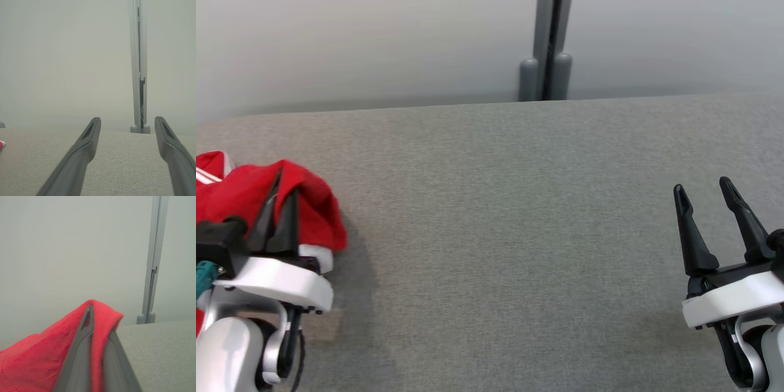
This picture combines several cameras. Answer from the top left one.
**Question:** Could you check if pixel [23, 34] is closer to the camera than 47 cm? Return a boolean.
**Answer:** False

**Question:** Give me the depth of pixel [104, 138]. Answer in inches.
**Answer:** 17 in

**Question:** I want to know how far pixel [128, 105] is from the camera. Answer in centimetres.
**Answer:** 70 cm

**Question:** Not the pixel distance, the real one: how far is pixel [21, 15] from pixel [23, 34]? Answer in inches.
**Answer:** 3 in

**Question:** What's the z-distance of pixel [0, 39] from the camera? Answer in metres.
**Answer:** 0.85 m

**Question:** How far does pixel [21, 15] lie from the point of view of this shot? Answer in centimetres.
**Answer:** 76 cm

